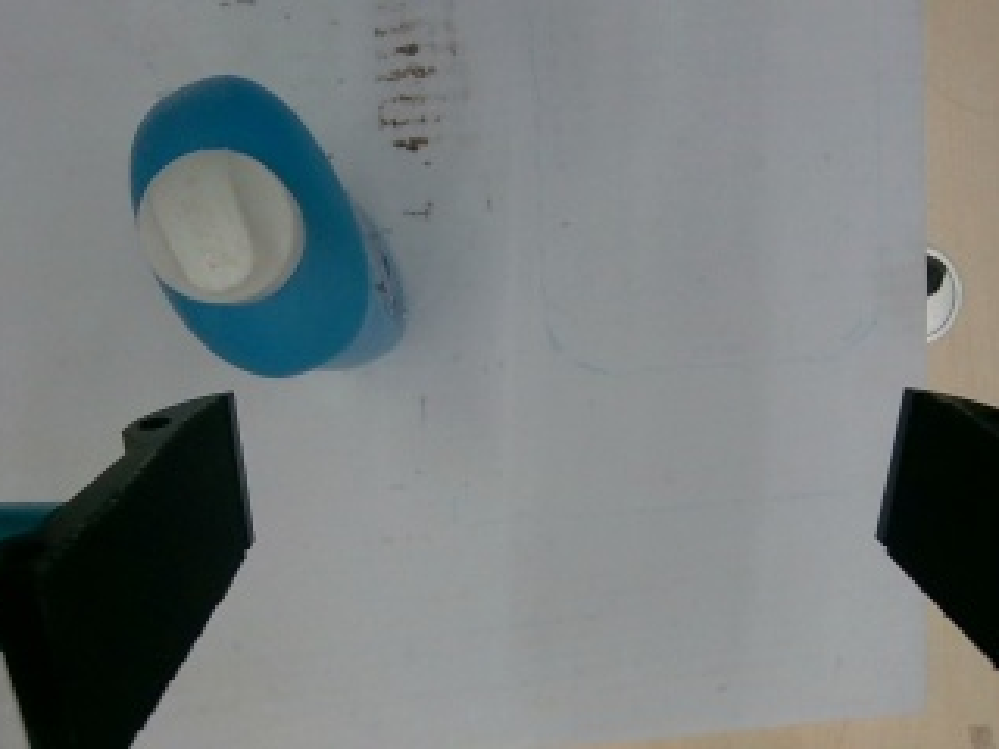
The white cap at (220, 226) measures 0.032 metres across.
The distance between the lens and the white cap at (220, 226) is 0.135 metres.
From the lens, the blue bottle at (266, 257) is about 0.141 metres away.
